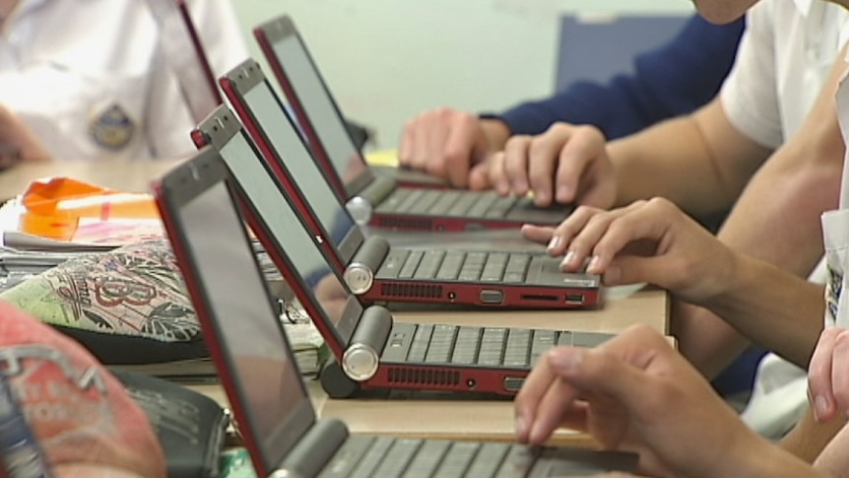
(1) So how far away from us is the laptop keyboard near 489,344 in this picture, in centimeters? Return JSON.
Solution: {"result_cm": 157.2}
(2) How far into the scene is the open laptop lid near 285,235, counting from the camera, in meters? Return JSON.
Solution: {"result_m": 1.554}
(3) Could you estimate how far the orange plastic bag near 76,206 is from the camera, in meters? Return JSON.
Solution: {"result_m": 1.862}
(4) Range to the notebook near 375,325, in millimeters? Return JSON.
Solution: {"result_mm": 1588}
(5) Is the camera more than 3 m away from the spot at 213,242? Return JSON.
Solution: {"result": false}
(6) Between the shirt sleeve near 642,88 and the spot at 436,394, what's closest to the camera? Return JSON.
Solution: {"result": "spot at 436,394"}
